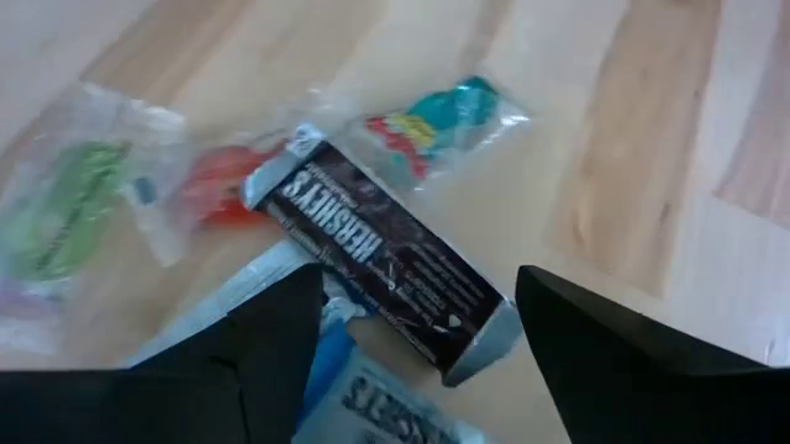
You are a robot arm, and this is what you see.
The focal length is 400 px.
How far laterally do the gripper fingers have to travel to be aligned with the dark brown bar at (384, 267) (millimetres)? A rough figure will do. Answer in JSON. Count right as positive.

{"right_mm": -13}

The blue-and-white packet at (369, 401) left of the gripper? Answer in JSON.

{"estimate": true}

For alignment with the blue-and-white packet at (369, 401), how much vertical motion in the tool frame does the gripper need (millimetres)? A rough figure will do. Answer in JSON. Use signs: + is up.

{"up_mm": -18}

